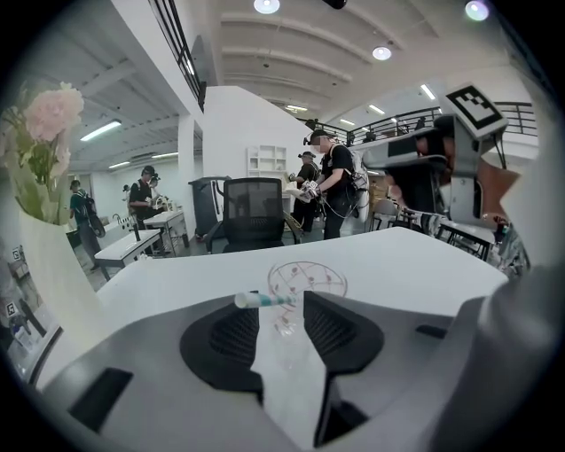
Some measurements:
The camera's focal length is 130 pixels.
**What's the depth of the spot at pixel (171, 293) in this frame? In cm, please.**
Approximately 22.8cm

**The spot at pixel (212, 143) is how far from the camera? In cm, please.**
Approximately 286.8cm

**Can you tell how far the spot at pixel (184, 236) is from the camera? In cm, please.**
Approximately 191.2cm

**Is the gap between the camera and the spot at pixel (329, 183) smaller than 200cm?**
Yes

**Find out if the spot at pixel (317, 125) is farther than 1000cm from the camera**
No

